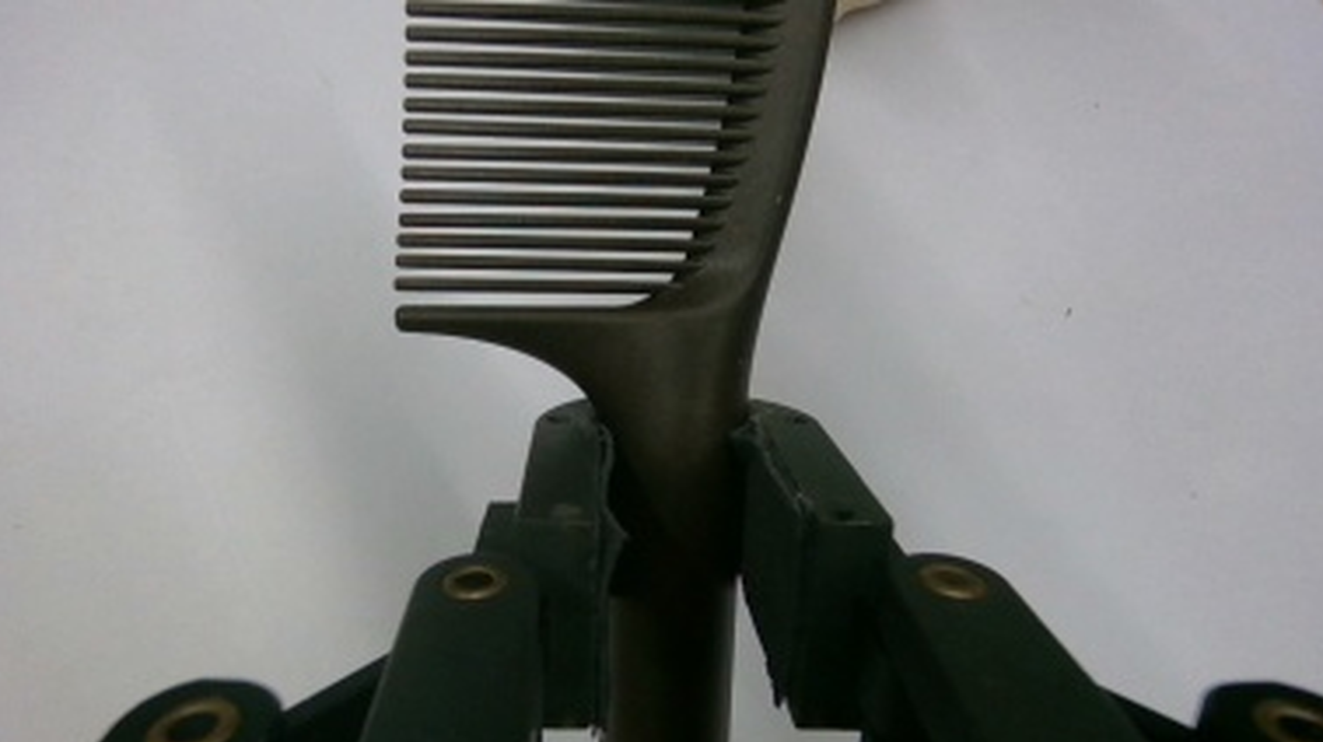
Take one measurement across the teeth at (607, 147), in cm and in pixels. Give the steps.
Real size ≈ 4.0 cm
Endpoints: (409, 140), (748, 153)
Apparent size = √((748 - 409)² + (153 - 140)²) = 339 px
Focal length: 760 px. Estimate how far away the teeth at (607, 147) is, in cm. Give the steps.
Distance from the camera = focal length × real size / apparent size = 760 × 4.0 / 339 = 9.0 cm
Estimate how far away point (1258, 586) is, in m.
0.190
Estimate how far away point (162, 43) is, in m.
0.226
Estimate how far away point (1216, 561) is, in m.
0.191
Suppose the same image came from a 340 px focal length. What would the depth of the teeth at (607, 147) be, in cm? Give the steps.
Distance from the camera = focal length × real size / apparent size = 340 × 4.0 / 339 = 4.0 cm
